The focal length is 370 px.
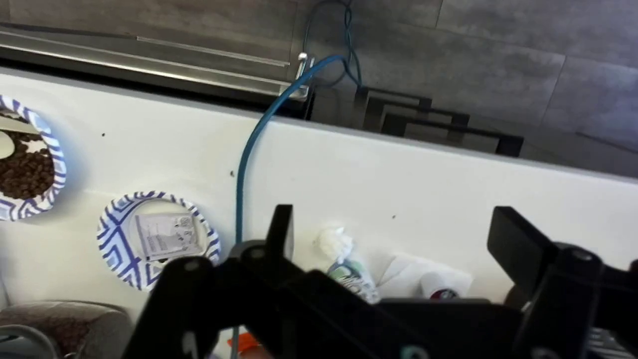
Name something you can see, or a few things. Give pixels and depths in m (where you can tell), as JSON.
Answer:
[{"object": "white sachet", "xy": [170, 234], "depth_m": 0.480}, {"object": "blue cable", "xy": [240, 184]}, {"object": "bowl-like blue-patterned plate", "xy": [112, 245], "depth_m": 0.464}]

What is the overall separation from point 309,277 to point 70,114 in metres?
0.464

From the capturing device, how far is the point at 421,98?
3.618ft

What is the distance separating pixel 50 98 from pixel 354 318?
0.493 metres

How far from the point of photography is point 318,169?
45.8cm

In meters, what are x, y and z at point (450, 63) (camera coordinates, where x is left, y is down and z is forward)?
(-0.443, -0.402, 1.255)

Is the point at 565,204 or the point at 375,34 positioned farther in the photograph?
the point at 375,34

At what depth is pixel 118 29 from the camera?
4.039ft

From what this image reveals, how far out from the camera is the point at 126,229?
0.481 m

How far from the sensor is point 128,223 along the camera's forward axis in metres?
0.481

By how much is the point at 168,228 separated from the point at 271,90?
0.224 m

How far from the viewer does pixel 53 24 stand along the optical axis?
122.5 centimetres

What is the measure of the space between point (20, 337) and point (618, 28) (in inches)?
66.53

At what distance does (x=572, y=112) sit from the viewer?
1308mm

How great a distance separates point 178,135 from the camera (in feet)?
1.457

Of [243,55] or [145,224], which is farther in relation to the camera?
[243,55]

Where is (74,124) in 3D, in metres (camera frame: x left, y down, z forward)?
(0.297, -0.068, 0.440)
